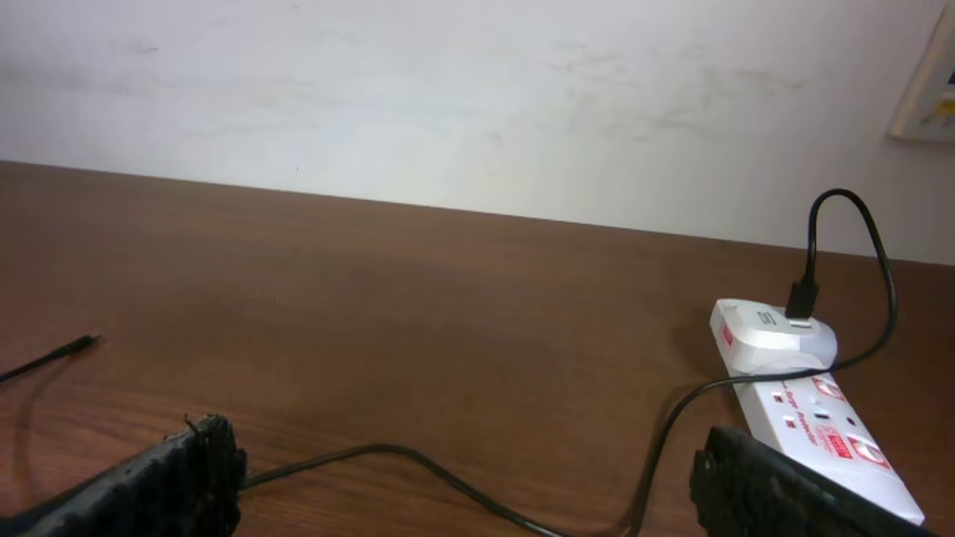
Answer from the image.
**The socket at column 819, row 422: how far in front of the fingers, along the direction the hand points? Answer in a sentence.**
For the fingertips to be even with the socket at column 819, row 422, the arm must advance 162 millimetres.

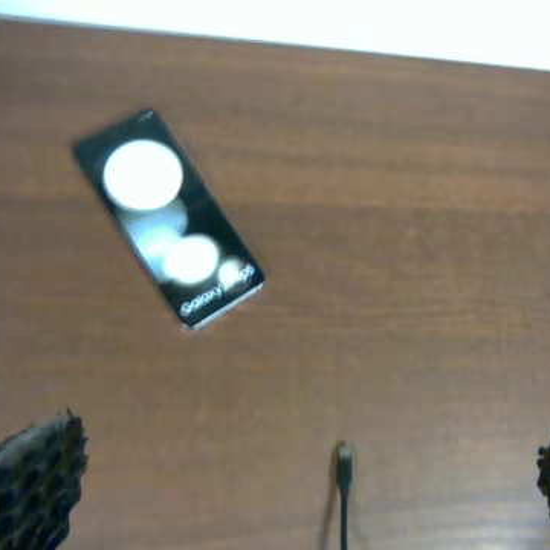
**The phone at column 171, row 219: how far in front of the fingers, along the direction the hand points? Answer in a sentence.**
For the fingertips to be even with the phone at column 171, row 219, the arm must advance 278 millimetres.

